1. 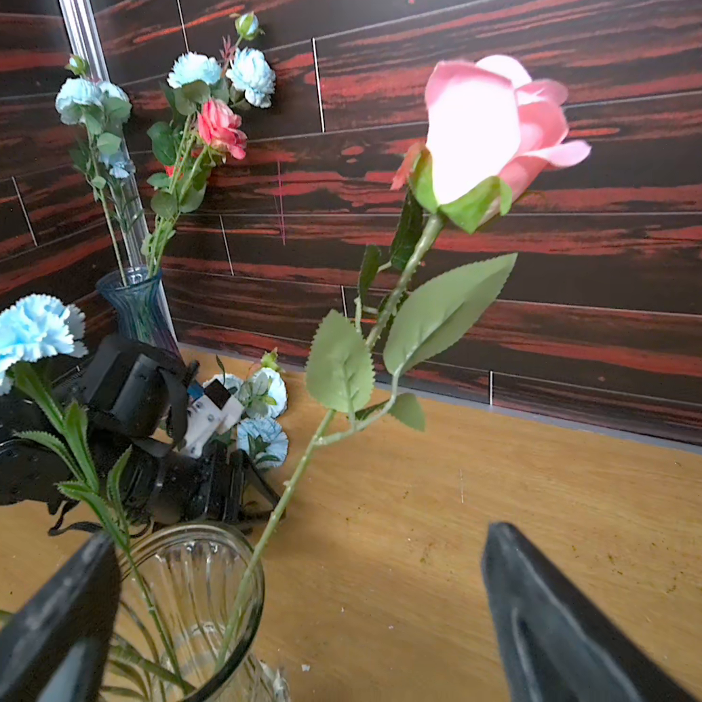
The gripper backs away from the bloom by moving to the right.
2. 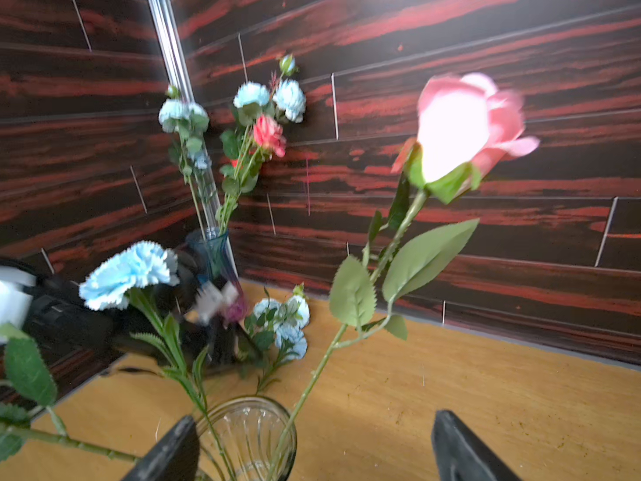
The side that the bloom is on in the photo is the right.
